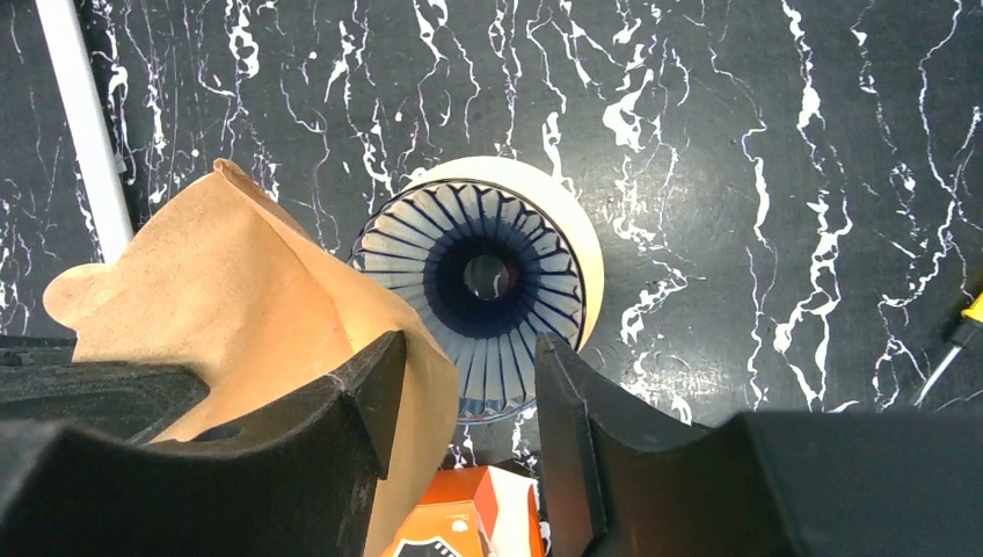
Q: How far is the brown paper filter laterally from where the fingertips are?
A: 6.4 centimetres left to line up with the brown paper filter.
